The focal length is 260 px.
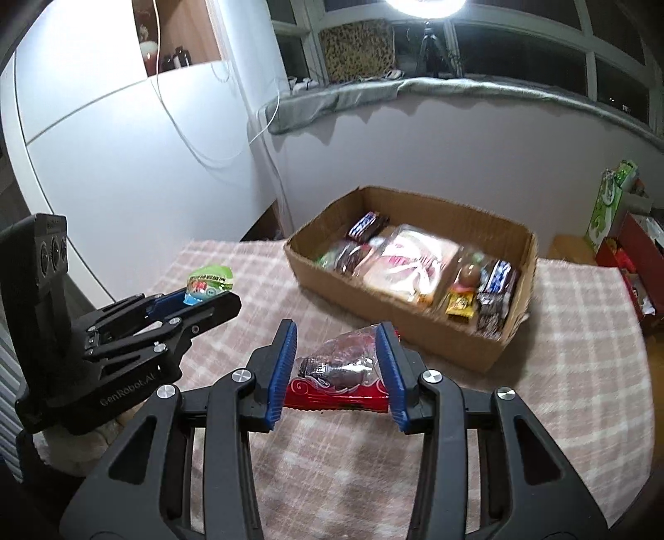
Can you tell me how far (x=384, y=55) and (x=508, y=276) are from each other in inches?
48.74

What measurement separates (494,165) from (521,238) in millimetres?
450

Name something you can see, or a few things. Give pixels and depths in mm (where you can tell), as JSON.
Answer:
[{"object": "open cardboard box", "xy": [398, 307], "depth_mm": 201}, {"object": "red box", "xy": [635, 249]}, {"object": "green bag", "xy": [610, 199]}]

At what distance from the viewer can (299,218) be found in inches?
35.93

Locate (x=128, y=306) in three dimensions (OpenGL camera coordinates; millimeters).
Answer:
(-155, -33, -147)

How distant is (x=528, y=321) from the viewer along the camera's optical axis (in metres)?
0.212

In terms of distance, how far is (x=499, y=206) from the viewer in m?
0.628

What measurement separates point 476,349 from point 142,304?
258 millimetres

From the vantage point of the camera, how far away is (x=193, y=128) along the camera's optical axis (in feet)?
1.637

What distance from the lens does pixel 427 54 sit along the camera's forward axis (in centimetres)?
81.2

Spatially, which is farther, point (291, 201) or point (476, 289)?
point (291, 201)

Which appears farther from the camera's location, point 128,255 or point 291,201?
point 291,201

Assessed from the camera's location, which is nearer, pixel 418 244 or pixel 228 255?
pixel 418 244

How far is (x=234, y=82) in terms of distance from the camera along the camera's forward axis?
587mm

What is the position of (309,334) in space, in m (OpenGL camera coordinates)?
(-0.026, -0.079, -0.274)

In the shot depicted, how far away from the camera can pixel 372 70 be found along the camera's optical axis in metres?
0.991

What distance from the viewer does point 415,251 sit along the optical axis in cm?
27.5

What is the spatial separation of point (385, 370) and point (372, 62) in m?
1.358
